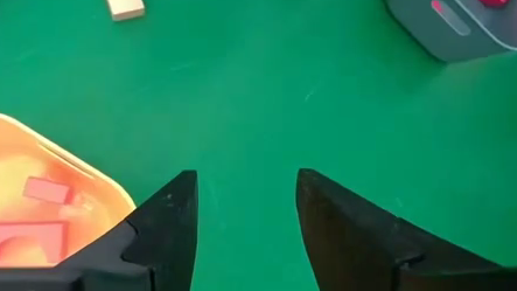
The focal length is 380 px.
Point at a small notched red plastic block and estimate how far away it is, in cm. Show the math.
Pixel: (46, 189)
Edges: (26, 185), (71, 197)
Apparent size = √((71 − 26)² + (197 − 185)²) = 47 px
True size ≈ 3.4 cm
Depth = focal length × true size ÷ apparent size = 380 × 3.4 ÷ 47 = 27.5 cm
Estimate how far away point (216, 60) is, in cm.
36.7
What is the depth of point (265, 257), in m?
0.341
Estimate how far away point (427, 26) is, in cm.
39.8
